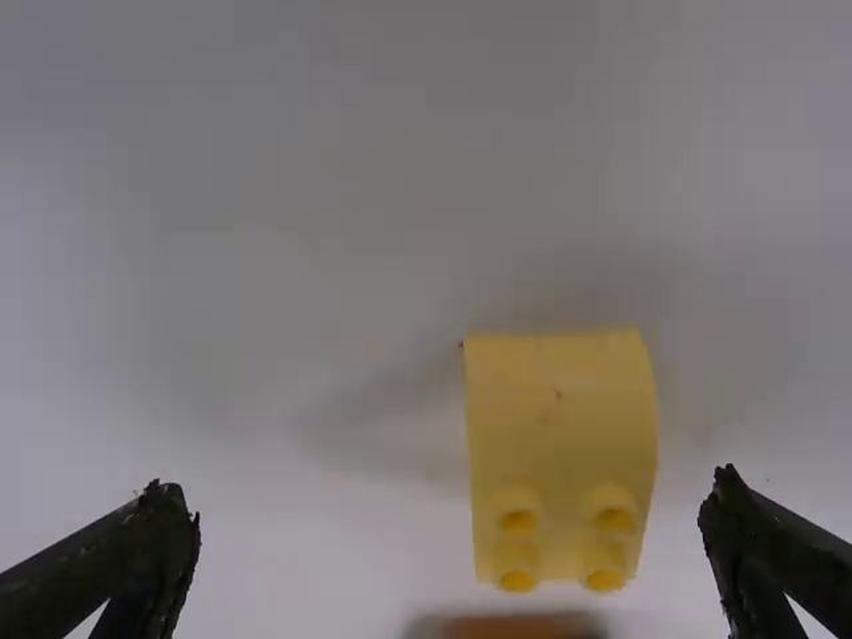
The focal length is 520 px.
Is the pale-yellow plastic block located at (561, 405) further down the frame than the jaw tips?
No
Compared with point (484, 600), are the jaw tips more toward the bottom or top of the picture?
Top
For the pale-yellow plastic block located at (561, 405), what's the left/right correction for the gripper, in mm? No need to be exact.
19 millimetres right
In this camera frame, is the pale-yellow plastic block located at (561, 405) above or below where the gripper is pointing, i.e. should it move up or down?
Up
